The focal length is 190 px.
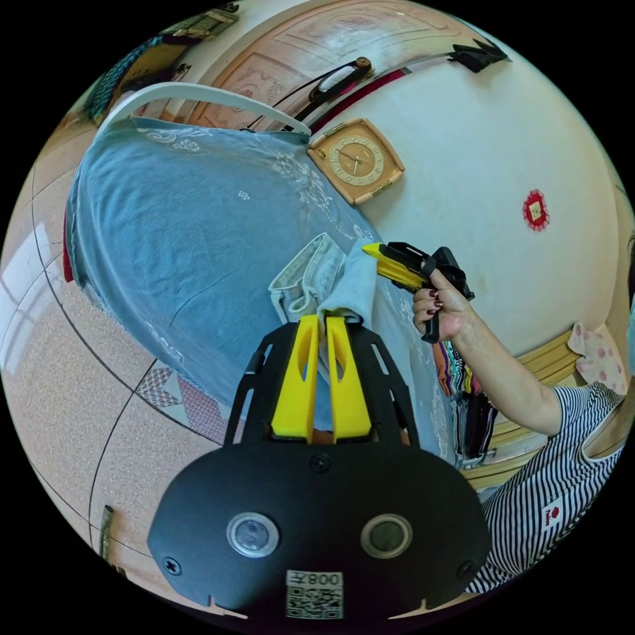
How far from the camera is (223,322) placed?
0.353 m

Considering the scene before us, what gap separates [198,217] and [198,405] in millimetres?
1160

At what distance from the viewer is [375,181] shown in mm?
1369

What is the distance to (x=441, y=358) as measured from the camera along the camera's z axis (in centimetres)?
183.3

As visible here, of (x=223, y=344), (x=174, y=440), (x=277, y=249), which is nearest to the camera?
(x=223, y=344)

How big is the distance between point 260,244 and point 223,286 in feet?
0.636

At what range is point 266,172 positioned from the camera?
0.641m

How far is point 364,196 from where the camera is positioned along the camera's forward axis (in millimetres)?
1404

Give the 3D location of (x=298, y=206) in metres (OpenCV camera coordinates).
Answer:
(-0.100, -0.537, 0.746)

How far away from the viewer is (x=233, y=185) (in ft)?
1.530

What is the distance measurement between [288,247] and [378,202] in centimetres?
155.9

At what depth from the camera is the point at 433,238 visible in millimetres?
1723

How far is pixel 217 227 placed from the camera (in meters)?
0.382

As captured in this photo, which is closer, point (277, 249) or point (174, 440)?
point (277, 249)

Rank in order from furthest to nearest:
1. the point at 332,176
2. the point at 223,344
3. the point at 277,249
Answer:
the point at 332,176 → the point at 277,249 → the point at 223,344

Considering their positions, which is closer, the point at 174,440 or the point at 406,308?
the point at 174,440

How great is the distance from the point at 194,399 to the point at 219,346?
1.007 meters

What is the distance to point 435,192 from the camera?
1.373 metres

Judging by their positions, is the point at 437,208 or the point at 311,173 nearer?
the point at 311,173

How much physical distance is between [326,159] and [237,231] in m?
1.486

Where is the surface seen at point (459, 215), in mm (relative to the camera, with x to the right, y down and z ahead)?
(1486, -1165, 1455)

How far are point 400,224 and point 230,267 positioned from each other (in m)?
1.928

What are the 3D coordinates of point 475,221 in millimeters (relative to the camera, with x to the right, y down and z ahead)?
(1712, -1138, 1437)
